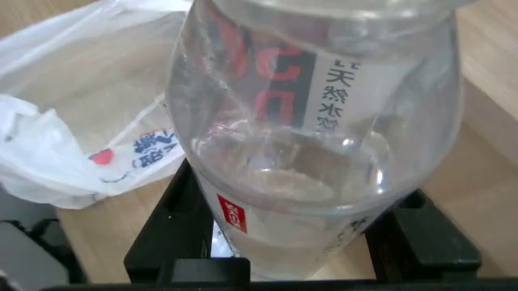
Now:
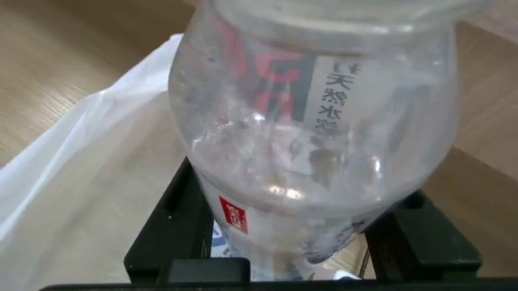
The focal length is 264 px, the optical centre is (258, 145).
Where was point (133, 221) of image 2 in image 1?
[116, 107]
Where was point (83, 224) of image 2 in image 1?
[84, 97]
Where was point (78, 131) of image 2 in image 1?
[95, 17]
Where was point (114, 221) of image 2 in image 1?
[104, 102]
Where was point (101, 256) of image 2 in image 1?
[86, 119]
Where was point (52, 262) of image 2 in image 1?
[55, 110]
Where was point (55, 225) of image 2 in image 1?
[67, 91]
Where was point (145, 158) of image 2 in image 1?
[143, 73]
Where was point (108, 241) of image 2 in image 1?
[94, 112]
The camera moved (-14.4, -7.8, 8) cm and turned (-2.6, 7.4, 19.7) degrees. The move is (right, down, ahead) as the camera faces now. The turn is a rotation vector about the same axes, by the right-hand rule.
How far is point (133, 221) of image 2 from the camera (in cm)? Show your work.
In image 1: (116, 107)
Lens distortion: small
Without the rotation = (116, 107) rotated by (2.6, -7.4, -19.7) degrees = (61, 152)
Disparity in x = 61 - 133 = -72 px
Pixels from centre = 61 - 258 = -197 px
Depth = (focal length × move right - pixels from centre × move ahead) / disparity = (264 × (-14.4) - (-197) × 8) / (-72) = (-3801.6 - (-1576)) / (-72) = -2225.6 / (-72) = 30.9 cm
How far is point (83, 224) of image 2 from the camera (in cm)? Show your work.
In image 1: (84, 97)
Lens distortion: small
Without the rotation = (84, 97) rotated by (2.6, -7.4, -19.7) degrees = (21, 154)
Disparity in y = 154 - 224 = -70 px
Pixels from centre = 154 - 145 = 9 px
Depth = (focal length × move down - pixels from centre × move ahead) / disparity = (264 × (-7.8) - 9 × 8) / (-70) = (-2059.2 - 72) / (-70) = -2131.2 / (-70) = 30.4 cm
